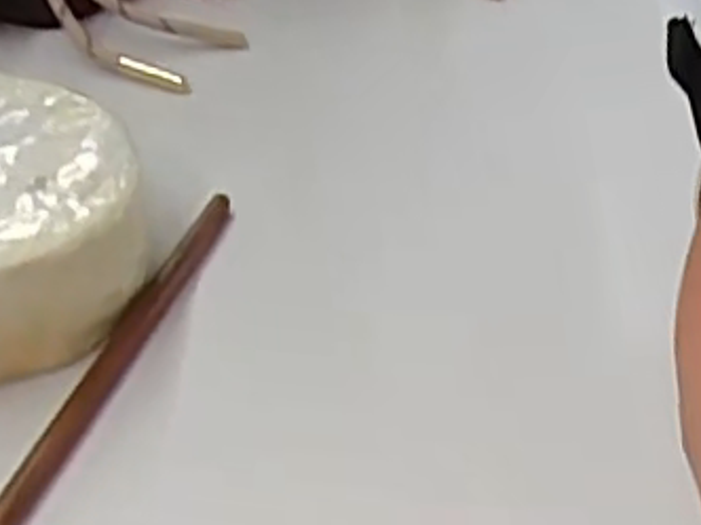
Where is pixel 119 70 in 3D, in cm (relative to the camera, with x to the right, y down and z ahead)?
(-7.8, -6.6, 42.2)

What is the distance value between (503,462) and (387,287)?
0.08m

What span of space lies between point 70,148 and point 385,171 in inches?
5.20

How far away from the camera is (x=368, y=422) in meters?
0.37

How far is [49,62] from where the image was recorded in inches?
16.76

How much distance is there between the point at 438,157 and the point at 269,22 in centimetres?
8.6

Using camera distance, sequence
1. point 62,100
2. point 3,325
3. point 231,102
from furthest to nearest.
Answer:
point 231,102
point 62,100
point 3,325

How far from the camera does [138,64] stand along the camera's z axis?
0.42m

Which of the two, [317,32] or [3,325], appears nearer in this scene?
[3,325]

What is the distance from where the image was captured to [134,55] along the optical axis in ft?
1.42

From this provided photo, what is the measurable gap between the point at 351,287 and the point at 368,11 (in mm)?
131

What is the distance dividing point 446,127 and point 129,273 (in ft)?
0.52

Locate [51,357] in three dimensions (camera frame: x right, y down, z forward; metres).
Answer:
(-0.075, 0.024, 0.314)

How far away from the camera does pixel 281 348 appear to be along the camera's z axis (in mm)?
386

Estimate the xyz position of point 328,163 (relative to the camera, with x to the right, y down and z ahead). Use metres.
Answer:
(-0.007, -0.035, 0.428)

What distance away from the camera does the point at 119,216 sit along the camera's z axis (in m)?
0.31

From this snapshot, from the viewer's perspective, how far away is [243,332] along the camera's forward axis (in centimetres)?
38.5

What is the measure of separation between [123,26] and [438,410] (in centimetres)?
18.0

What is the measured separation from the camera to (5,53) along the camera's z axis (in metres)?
0.43

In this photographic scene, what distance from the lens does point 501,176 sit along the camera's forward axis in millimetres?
425

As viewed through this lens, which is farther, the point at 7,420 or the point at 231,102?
the point at 231,102

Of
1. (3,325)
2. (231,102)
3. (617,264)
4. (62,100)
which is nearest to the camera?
(3,325)

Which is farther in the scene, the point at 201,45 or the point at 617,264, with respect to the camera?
the point at 201,45
